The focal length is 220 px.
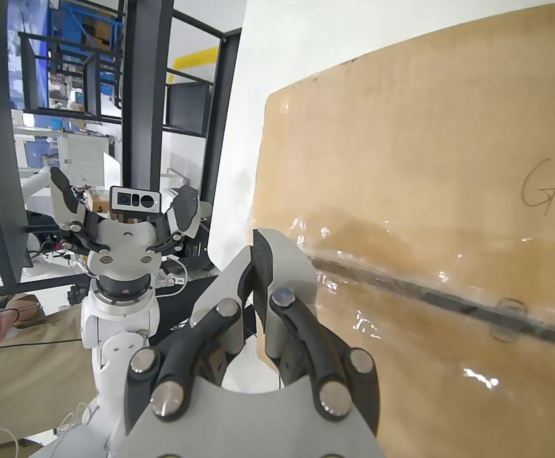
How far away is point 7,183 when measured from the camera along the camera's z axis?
1.521 ft

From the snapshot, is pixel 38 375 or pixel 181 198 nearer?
pixel 181 198

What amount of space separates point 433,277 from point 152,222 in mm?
266

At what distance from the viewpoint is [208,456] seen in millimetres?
44

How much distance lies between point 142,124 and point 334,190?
673mm

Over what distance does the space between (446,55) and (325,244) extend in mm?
113

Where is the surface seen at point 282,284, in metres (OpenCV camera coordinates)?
(0.001, 0.023, 0.089)

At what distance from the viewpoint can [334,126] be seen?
140 millimetres

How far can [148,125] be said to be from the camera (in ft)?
1.83

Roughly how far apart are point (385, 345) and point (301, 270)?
0.08 m

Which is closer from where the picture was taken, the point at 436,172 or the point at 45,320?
the point at 436,172

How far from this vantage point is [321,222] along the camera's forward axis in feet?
0.50

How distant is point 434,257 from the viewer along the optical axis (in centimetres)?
10.9

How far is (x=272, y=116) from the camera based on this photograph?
0.580 ft

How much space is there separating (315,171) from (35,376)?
2.895 feet

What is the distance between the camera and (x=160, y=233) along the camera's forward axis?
24.6cm

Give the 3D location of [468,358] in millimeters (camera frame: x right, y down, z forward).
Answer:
(87, 59, 102)

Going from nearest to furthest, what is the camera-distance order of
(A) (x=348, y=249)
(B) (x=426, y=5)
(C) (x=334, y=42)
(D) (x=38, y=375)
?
(A) (x=348, y=249) → (B) (x=426, y=5) → (C) (x=334, y=42) → (D) (x=38, y=375)

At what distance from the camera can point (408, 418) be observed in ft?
0.40

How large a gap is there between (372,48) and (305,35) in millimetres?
122

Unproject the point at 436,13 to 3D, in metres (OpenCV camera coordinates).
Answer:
(0.169, -0.227, 0.226)

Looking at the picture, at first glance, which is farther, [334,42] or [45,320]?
[45,320]

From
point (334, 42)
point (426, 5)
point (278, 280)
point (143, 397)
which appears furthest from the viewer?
point (334, 42)
